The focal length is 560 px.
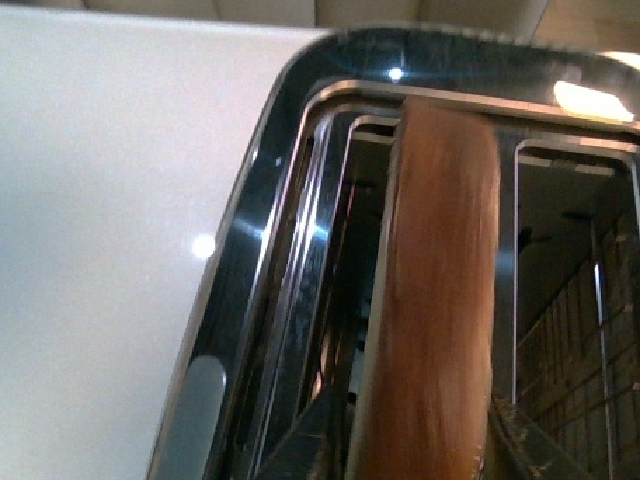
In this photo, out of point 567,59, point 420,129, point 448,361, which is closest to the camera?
point 448,361

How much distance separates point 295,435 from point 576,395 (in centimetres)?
13.9

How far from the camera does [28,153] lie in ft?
1.43

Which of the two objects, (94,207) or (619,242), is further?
(94,207)

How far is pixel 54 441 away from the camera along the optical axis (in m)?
0.32

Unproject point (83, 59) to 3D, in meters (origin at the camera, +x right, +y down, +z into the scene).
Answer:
(-0.194, -0.148, 0.490)

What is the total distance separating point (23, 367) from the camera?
344 millimetres

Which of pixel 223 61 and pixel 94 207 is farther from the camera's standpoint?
pixel 223 61

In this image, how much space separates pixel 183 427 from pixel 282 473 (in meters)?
0.06

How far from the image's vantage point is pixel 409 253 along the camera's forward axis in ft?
0.30

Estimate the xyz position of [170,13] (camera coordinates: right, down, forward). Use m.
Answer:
(-0.151, -0.230, 0.600)

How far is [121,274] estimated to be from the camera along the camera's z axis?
377 mm

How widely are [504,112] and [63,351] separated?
0.970ft

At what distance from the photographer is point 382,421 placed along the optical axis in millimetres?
78

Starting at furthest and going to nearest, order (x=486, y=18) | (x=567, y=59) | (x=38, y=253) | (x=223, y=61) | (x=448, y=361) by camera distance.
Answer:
(x=486, y=18), (x=223, y=61), (x=38, y=253), (x=567, y=59), (x=448, y=361)

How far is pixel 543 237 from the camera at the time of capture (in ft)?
0.69

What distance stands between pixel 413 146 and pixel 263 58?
418mm

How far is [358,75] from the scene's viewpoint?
0.19 meters

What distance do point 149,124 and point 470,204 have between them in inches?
15.63

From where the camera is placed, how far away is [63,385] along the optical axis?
1.105 ft

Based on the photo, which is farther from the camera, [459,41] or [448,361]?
[459,41]

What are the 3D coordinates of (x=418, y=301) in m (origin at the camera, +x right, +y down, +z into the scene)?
(0.016, 0.010, 0.087)

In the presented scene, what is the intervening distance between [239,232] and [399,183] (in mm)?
71
